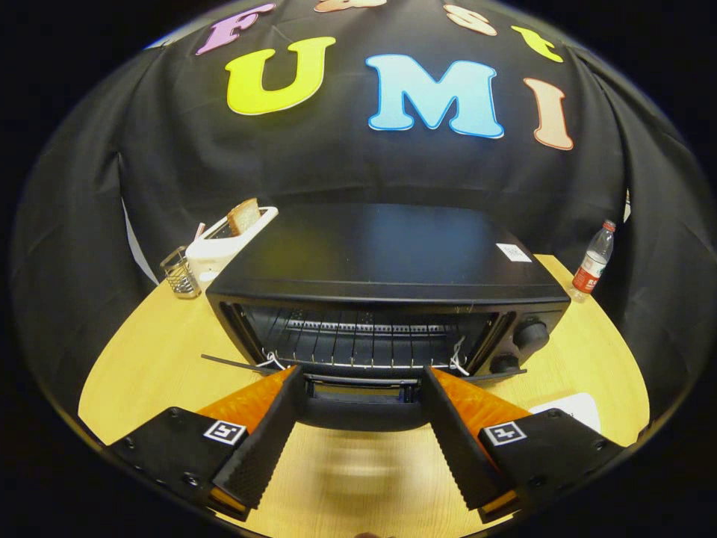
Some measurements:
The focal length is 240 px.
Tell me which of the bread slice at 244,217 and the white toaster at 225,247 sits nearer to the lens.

white toaster

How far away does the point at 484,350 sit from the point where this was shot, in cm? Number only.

20.6

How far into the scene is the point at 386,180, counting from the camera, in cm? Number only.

56.5

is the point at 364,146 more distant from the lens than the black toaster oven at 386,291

yes

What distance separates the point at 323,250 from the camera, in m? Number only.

0.233

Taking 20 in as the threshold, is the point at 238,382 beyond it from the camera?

no

